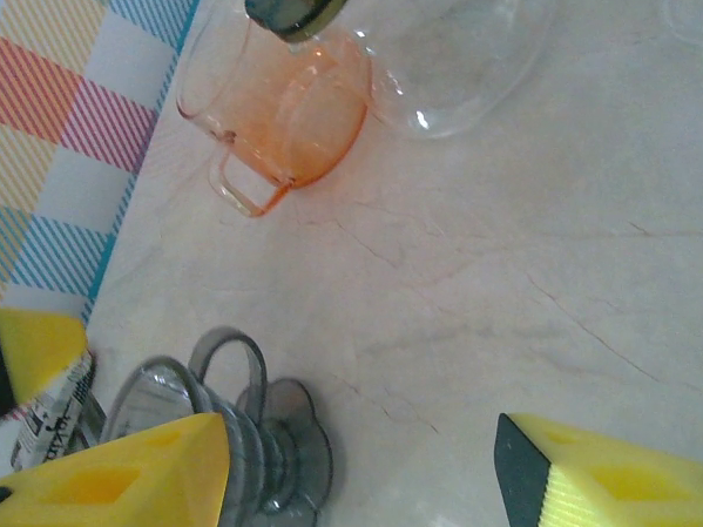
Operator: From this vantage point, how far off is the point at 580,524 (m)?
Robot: 0.060 metres
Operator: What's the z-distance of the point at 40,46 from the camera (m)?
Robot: 0.514 metres
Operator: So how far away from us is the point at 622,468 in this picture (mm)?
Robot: 69 millimetres
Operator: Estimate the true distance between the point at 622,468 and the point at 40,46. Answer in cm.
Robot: 65.2 centimetres
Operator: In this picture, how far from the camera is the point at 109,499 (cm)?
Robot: 7.1 centimetres
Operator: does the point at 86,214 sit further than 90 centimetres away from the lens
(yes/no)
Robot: No
